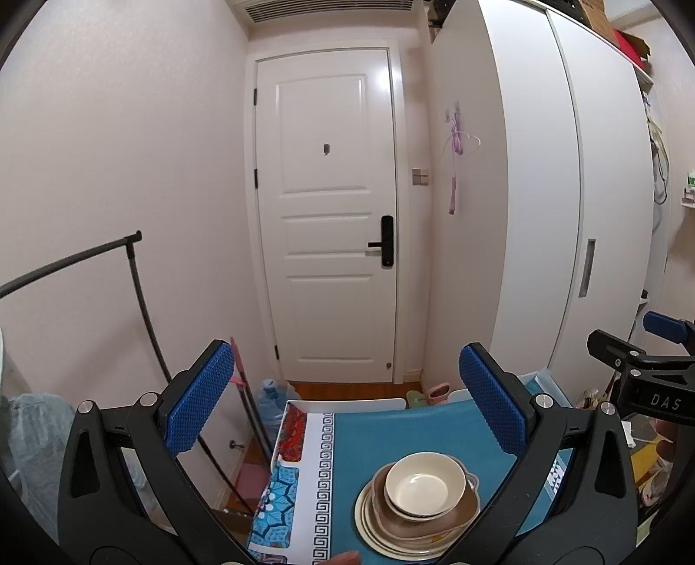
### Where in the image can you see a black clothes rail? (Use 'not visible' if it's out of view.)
[136, 281]

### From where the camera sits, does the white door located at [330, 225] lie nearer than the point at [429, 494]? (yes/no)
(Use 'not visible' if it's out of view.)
No

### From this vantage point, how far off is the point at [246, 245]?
~130.8 cm

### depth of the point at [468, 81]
~63.4 cm

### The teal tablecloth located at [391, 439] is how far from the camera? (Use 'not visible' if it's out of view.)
~54.0 cm

